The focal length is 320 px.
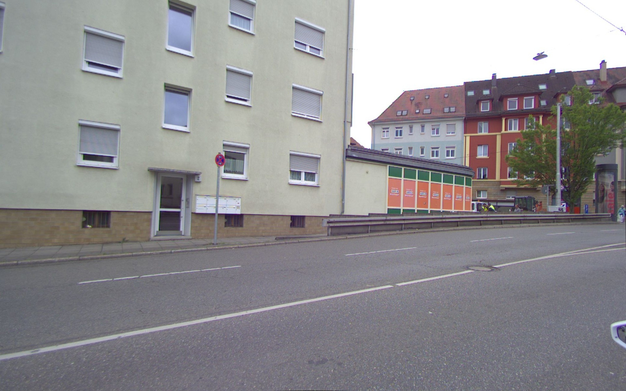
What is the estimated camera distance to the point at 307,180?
14.8 metres

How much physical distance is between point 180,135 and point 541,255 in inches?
467

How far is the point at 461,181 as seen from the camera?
2093 cm

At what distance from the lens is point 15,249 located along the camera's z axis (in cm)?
853

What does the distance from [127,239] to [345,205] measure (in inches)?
370

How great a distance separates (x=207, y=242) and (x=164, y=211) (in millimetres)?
4211

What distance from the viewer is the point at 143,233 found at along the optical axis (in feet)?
36.3

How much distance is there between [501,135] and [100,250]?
50.4 meters

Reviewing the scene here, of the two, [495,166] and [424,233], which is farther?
[495,166]

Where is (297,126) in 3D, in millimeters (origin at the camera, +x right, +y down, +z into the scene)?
(-792, -3087, 14368)

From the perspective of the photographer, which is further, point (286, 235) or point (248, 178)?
point (248, 178)

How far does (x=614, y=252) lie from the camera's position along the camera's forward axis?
9.01 m

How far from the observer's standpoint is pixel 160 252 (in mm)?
9117

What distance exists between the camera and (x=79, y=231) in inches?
397

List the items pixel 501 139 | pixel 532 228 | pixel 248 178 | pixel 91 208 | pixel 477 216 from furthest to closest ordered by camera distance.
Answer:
pixel 501 139
pixel 477 216
pixel 532 228
pixel 248 178
pixel 91 208

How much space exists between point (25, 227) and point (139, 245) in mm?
3224

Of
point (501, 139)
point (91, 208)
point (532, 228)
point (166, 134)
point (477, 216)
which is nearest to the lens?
point (91, 208)

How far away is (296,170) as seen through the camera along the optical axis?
48.1 feet

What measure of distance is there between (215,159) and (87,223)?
4441mm

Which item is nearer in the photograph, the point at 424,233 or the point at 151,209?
the point at 151,209

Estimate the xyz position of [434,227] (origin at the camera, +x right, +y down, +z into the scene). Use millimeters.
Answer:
(5869, 1436, 15873)

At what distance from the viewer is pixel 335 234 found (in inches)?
501

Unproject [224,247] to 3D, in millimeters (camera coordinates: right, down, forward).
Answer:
(-2801, 1473, 9860)
